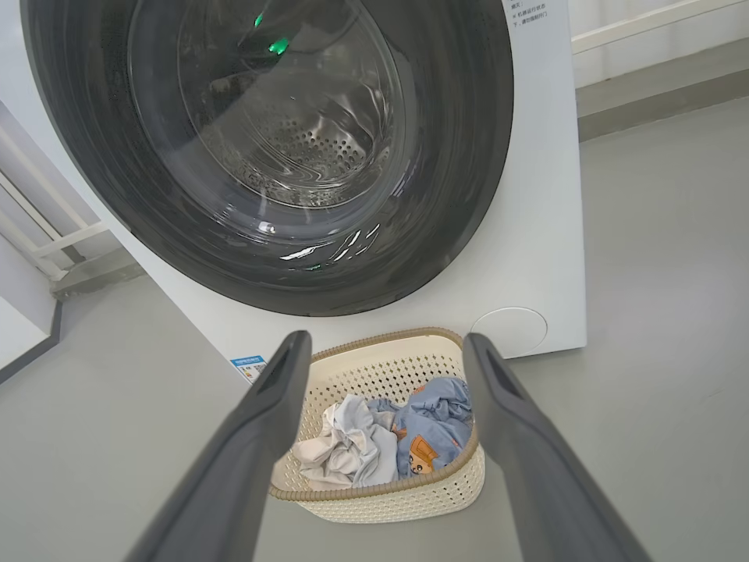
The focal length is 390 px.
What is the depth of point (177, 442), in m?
0.745
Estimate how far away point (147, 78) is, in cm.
39.4
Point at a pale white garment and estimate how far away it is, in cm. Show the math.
Location: (346, 457)
Edges: (309, 480), (385, 427)
Apparent size = √((385 − 309)² + (480 − 427)²) = 93 px
Actual size ≈ 12.2 cm
Distance = focal length × actual size ÷ apparent size = 390 × 12.2 ÷ 93 = 51.2 cm
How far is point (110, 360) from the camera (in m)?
1.112
